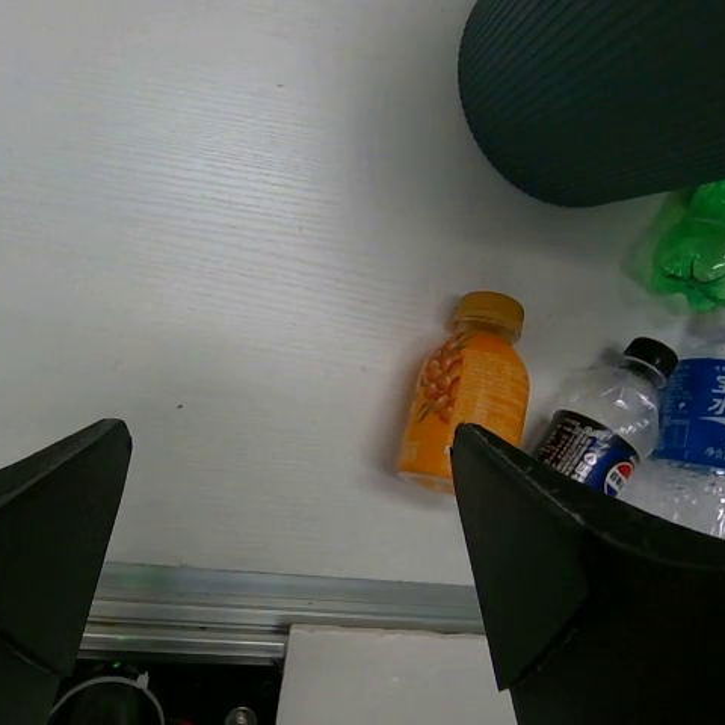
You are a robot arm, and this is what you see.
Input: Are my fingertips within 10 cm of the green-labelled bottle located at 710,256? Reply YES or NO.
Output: NO
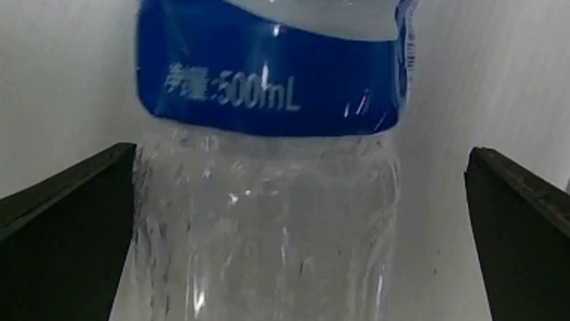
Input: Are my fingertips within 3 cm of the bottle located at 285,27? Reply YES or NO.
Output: NO
